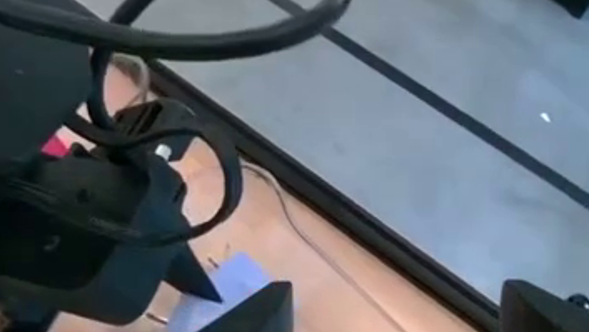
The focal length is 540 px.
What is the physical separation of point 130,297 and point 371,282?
0.869ft

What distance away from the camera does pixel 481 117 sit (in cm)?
194.7

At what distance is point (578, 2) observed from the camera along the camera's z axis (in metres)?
2.533

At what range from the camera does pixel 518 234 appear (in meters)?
1.627

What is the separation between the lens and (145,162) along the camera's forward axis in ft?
0.681

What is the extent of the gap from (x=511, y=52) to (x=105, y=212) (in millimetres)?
2333

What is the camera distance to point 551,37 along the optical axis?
2.390 m

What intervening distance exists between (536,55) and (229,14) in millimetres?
1292

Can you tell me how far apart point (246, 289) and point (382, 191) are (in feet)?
4.225

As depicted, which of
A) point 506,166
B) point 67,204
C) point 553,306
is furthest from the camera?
point 506,166

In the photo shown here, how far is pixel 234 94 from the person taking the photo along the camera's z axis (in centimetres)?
177.2

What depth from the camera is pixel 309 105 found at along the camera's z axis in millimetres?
1809

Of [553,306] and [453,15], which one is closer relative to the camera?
[553,306]

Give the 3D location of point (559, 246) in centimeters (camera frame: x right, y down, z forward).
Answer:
(84.5, 25.3, 162.9)

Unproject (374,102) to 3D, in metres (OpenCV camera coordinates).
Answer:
(0.282, -0.218, 1.887)

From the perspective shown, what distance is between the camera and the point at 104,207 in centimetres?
19.8

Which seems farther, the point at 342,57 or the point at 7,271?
the point at 342,57

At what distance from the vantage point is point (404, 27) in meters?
2.204

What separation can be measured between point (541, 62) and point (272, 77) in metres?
1.196

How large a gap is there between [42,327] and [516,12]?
8.588 feet

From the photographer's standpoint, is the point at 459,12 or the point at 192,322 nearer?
the point at 192,322

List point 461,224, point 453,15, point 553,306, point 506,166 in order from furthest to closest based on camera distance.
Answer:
point 453,15 > point 506,166 > point 461,224 > point 553,306

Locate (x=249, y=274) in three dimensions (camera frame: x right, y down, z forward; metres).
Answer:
(-0.032, 0.078, 0.391)
